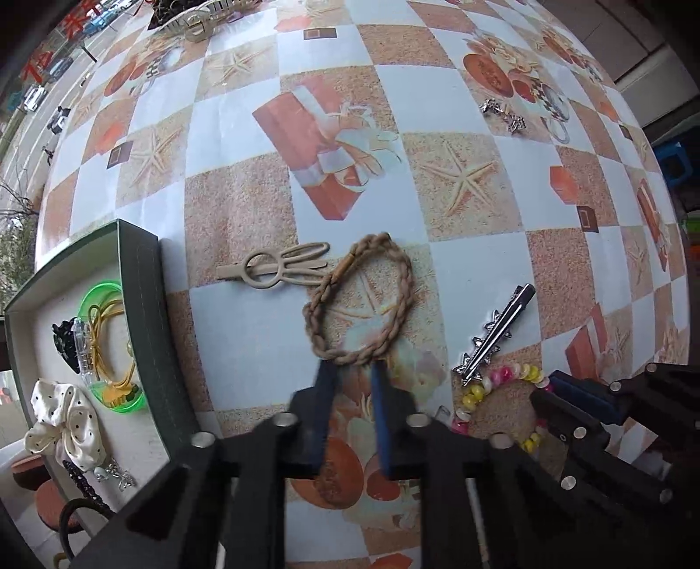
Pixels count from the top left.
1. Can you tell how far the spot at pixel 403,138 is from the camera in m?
About 0.133 m.
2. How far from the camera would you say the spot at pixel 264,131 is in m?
About 0.129 m.
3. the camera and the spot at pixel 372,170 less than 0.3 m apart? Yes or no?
Yes.
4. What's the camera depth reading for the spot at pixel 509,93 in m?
About 0.138 m.
